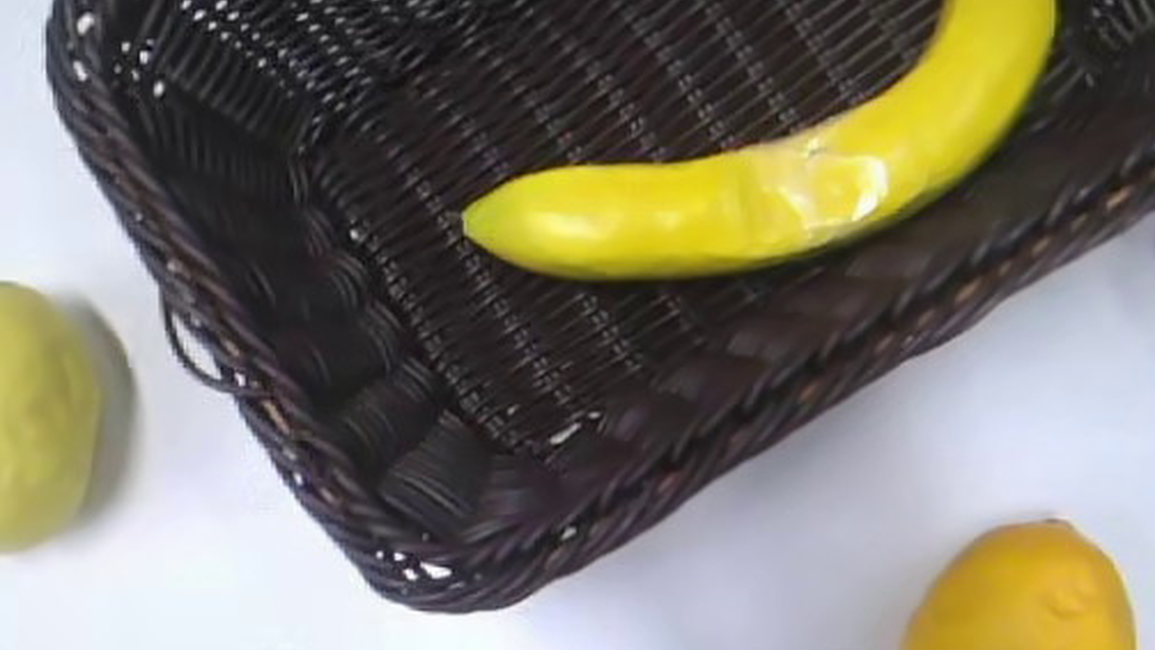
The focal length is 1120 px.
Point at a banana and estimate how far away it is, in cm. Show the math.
Location: (788, 171)
Endpoints: (566, 277), (1055, 5)
Apparent size = sqrt((1055 - 566)**2 + (277 - 5)**2) = 560 px
Real size ~ 15.7 cm
Distance = focal length * real size / apparent size = 1120 * 15.7 / 560 = 31.4 cm
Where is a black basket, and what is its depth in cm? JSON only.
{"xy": [327, 361], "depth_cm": 31.1}
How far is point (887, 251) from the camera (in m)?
0.299
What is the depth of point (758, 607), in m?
0.361
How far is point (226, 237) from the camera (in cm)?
30.7
